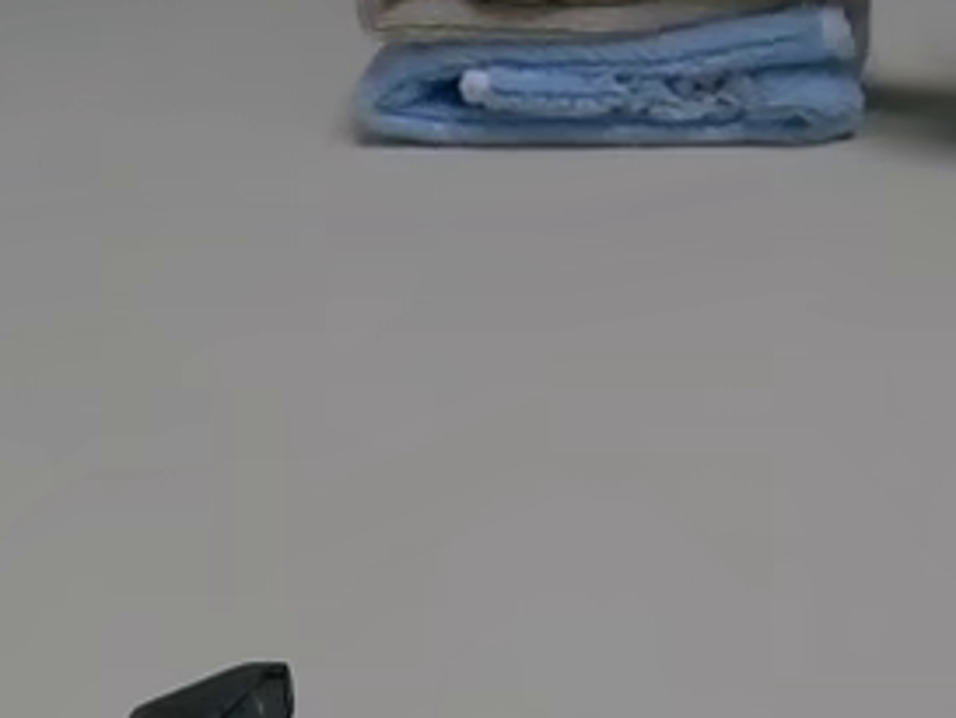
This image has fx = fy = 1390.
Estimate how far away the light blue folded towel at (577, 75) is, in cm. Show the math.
True span ≈ 17.9 cm
Opposite edges: (362, 75), (859, 75)
Span in pixels = 859 - 362 = 497 px
Depth = focal length × true span / span in pixels = 1390 × 17.9 / 497 = 50.1 cm
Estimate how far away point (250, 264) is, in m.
0.440
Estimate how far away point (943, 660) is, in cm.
27.0
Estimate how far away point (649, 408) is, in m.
0.354
